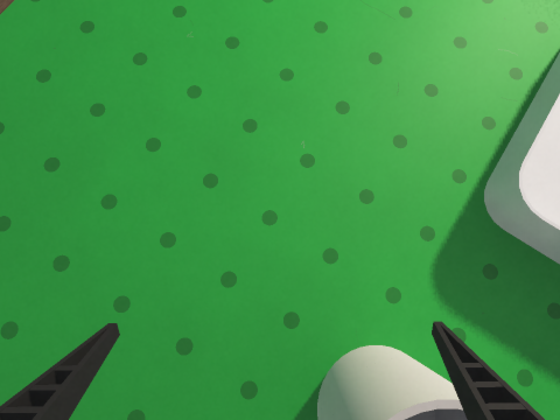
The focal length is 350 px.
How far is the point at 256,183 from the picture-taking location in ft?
0.856

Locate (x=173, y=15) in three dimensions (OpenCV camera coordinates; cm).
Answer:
(-8.4, -15.6, 29.2)

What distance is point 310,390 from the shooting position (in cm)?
23.1

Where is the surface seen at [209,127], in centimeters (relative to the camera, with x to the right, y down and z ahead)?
(-5.2, -6.2, 27.1)

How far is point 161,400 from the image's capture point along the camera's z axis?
23.4 cm

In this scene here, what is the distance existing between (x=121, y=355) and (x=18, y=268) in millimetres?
93

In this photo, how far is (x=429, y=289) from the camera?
0.240 m

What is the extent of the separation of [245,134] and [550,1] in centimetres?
28.1

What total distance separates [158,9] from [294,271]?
0.235 meters

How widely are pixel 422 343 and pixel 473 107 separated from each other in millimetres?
182

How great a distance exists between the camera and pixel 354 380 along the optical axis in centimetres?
17.9

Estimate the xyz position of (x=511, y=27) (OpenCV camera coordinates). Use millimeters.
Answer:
(192, -151, 279)

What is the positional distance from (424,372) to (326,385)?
7.4cm

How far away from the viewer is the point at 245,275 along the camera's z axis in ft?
0.812

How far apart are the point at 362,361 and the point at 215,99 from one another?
0.210 m

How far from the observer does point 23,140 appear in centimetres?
27.5

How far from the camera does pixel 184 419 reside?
231mm

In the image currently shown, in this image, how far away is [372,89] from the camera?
0.272 m

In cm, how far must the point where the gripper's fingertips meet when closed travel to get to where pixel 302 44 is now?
23.7
